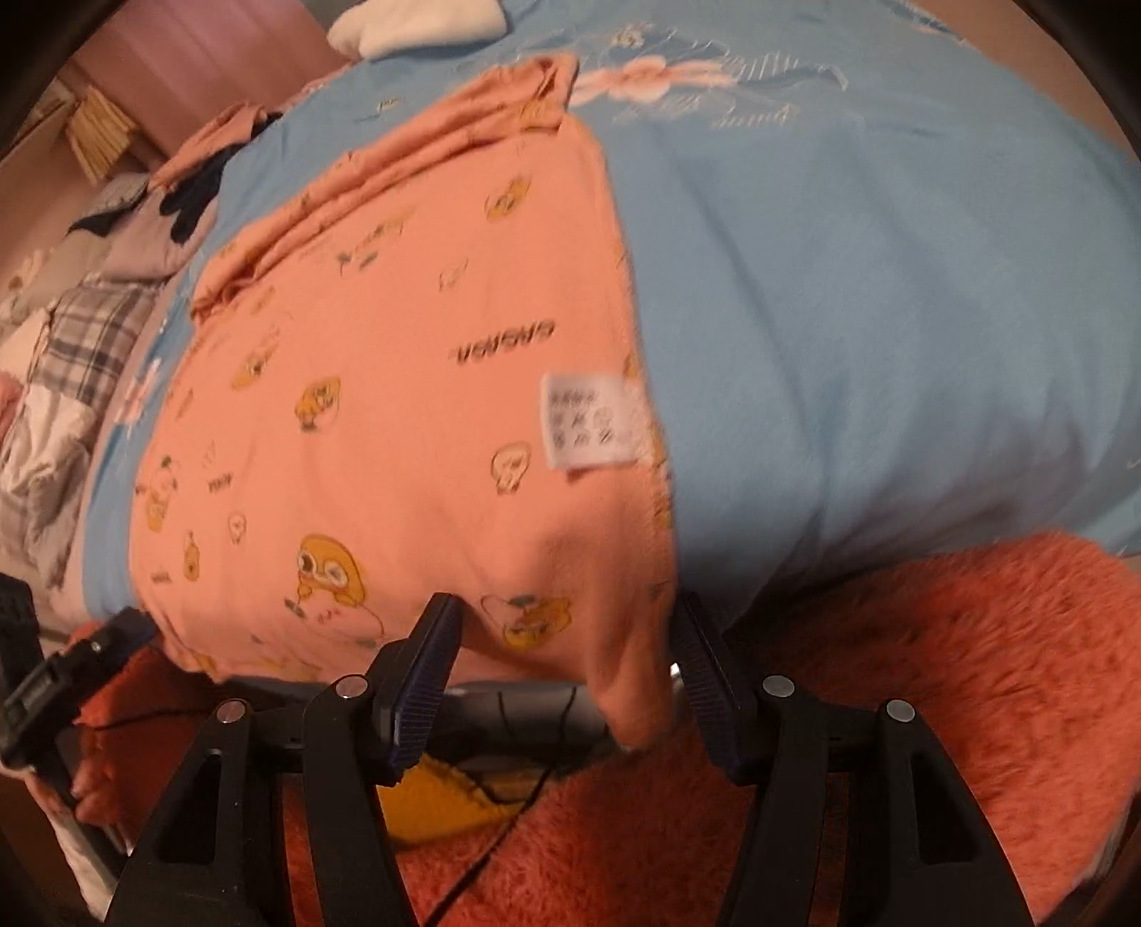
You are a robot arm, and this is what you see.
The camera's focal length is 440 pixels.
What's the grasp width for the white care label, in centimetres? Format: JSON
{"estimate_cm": 2.4}
